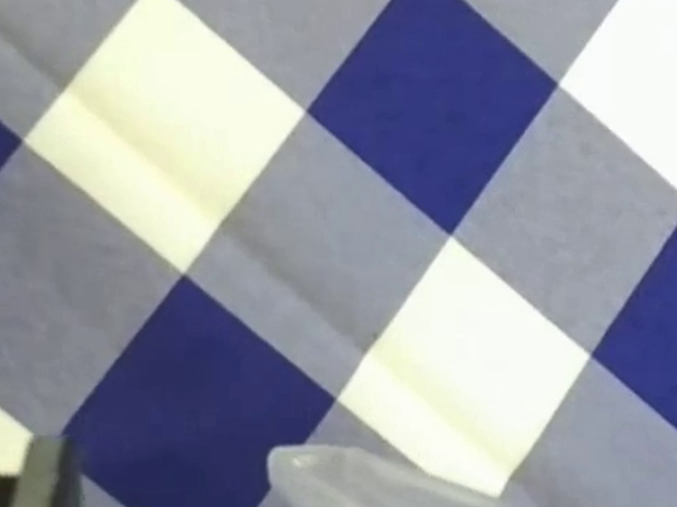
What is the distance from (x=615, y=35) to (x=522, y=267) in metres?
0.059

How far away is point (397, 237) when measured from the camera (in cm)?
25.7

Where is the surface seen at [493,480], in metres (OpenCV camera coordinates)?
(0.033, 0.049, 0.254)

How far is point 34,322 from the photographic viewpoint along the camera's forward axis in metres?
0.228

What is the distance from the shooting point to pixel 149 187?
0.788ft

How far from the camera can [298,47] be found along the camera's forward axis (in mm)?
256

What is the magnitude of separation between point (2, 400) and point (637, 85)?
0.159 meters

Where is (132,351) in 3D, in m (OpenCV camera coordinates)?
(-0.042, 0.020, 0.234)

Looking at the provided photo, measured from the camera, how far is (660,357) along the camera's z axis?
27.2 centimetres

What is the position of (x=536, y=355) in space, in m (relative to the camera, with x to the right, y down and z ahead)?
(0.042, 0.023, 0.263)

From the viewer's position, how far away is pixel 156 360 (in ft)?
0.771

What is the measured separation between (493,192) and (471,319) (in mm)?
29

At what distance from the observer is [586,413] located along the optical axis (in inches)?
10.38

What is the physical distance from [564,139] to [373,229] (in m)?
0.050

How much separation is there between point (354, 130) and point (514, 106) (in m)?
0.038

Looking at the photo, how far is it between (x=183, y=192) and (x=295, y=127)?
29 millimetres

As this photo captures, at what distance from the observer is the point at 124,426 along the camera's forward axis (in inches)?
9.07

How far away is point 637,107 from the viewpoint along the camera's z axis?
28.1 cm
